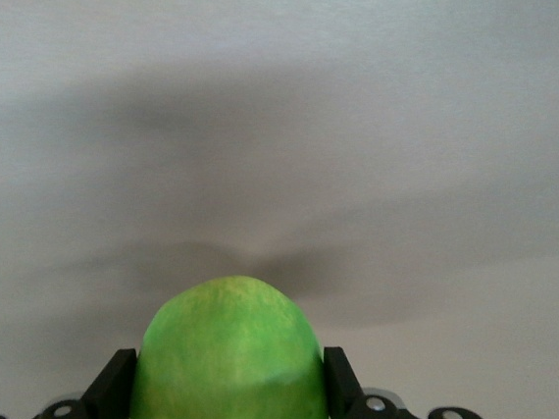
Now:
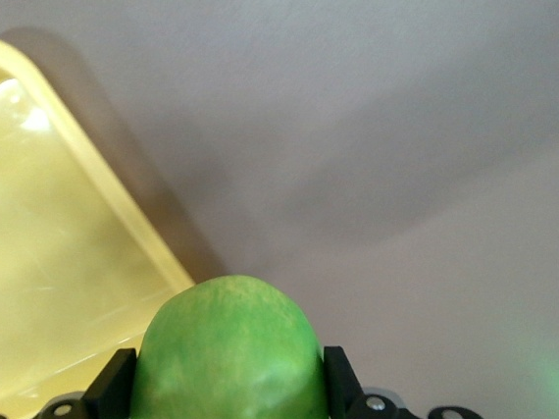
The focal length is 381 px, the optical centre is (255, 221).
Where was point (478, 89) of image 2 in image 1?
[125, 276]
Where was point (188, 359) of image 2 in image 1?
moved
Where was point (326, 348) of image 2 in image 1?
on the gripper
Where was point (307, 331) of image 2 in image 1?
moved
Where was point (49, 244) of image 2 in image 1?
out of view
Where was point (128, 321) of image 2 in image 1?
out of view
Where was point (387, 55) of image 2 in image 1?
[19, 215]
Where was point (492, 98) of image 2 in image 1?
[142, 288]
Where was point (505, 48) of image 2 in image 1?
[152, 247]
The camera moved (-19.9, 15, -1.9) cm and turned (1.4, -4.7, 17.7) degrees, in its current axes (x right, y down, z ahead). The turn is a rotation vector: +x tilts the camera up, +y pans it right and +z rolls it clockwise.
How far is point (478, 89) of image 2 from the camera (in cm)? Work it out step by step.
Match in image 1: (125, 276)
Lens distortion: small
Without the rotation = (125, 276) rotated by (-1.4, 4.7, -17.7) degrees = (182, 316)
Shift in x = 182 - 478 = -296 px
Pixels from centre = 182 - 255 = -73 px
Depth = (focal length * move right - pixels from centre * move ahead) / shift = (381 * (-19.9) - (-73) * (-1.9)) / (-296) = (-7581.9 - 138.7) / (-296) = -7720.6 / (-296) = 26.1 cm
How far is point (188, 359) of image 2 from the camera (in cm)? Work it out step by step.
Match in image 1: it moved, so can't triangulate
Depth: about 12.7 cm
